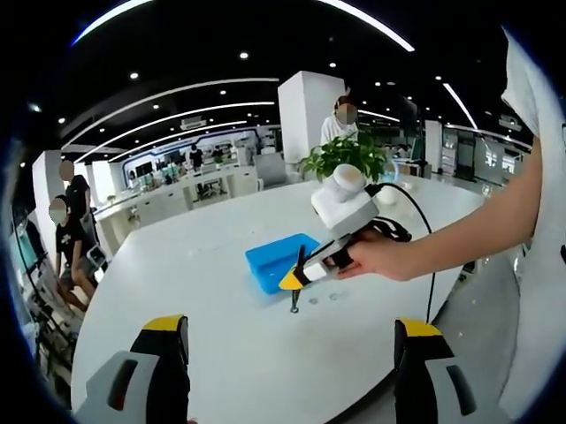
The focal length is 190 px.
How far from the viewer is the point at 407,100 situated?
1.286 meters

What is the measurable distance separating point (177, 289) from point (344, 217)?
44.2 centimetres

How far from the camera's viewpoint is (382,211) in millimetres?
735

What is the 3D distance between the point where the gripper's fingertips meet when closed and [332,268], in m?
0.138

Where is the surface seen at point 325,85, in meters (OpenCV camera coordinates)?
(0.600, -2.690, 2.682)

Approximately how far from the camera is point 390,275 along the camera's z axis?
0.212 meters

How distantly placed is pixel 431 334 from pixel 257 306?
336 mm

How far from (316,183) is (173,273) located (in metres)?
1.064

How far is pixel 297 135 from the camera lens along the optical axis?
3193 millimetres

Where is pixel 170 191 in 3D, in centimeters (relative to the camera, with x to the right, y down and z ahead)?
(-163.2, -50.5, 204.4)

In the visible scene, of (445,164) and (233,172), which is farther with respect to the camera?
(445,164)

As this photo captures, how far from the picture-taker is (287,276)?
0.905 ft

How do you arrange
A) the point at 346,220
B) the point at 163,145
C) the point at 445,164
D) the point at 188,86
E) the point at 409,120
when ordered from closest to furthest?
the point at 346,220 < the point at 409,120 < the point at 188,86 < the point at 163,145 < the point at 445,164

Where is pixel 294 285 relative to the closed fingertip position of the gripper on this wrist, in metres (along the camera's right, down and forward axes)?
(-0.002, 0.027, 0.157)

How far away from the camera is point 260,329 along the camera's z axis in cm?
29.9

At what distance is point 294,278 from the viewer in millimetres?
267

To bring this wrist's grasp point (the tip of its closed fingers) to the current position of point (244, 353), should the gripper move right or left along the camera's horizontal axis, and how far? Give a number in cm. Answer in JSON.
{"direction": "left", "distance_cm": 8.5}

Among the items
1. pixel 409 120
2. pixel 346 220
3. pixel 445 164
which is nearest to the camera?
pixel 346 220

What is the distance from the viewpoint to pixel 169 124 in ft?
11.783

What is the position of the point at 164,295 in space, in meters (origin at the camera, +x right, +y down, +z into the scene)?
(-0.332, 0.171, 0.377)

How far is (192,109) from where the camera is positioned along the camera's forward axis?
3.365 meters

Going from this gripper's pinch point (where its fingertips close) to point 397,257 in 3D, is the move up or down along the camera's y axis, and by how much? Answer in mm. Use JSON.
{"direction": "up", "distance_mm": 24}

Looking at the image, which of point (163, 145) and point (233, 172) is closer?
point (233, 172)

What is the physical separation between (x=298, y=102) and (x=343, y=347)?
3.632 metres

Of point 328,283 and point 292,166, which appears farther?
point 292,166

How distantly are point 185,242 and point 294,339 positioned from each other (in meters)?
0.576

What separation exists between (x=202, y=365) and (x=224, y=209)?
0.818 metres
